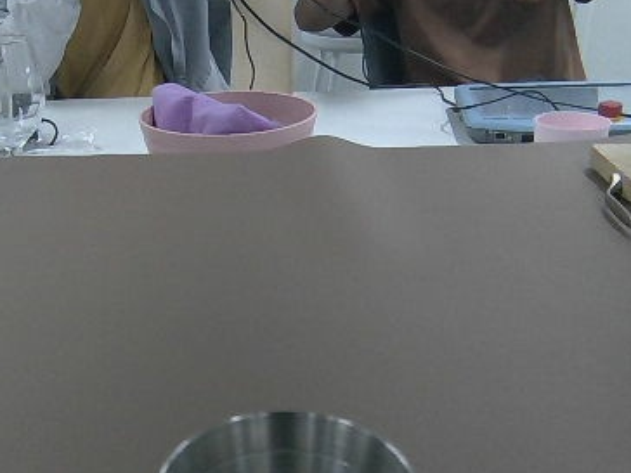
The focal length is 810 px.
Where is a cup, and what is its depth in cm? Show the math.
Location: (562, 125)
Edges: (534, 126), (609, 126)
Size in the image = 609 − 534 = 75 px
Actual size ≈ 7.4 cm
Depth = focal length × actual size ÷ size in the image = 810 × 7.4 ÷ 75 = 79.9 cm
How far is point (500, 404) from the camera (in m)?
0.364
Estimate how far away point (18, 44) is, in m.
0.916
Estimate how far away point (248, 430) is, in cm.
16.5
